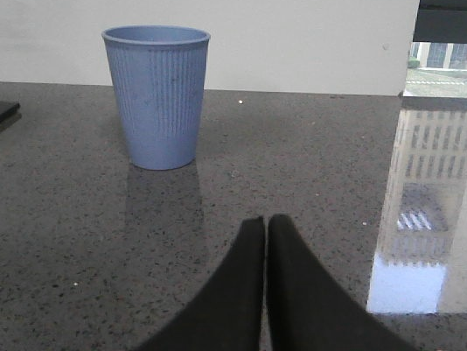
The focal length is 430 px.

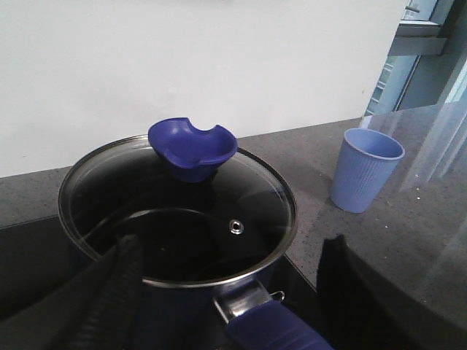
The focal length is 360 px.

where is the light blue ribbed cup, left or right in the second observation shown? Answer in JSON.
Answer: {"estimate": "right"}
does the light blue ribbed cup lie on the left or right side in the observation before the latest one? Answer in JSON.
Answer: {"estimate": "left"}
